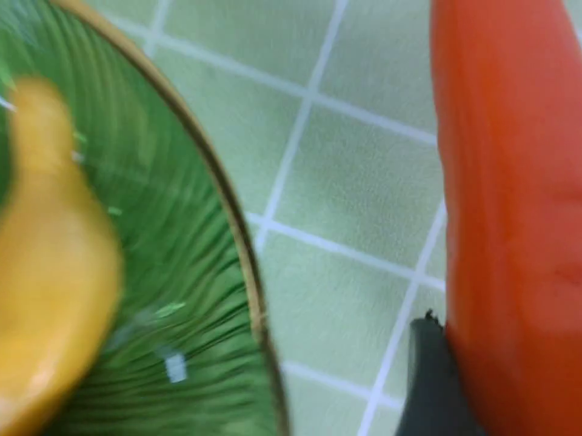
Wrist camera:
Depth estimate for the spot at pixel (329, 170), please.

0.164 metres.

Next: the spot at pixel (474, 374) or the spot at pixel (395, 300), which is closer to the camera?

The spot at pixel (474, 374).

Is the spot at pixel (535, 274) more than 0.03 metres from where the picture was taken? Return a boolean.

True

For this image, determine the depth of the spot at pixel (194, 56).

0.163 metres.

What distance separates the spot at pixel (473, 254) from the camera?

0.090 metres.

the spot at pixel (511, 232) further than 0.05 metres from cam
Return a boolean.

True

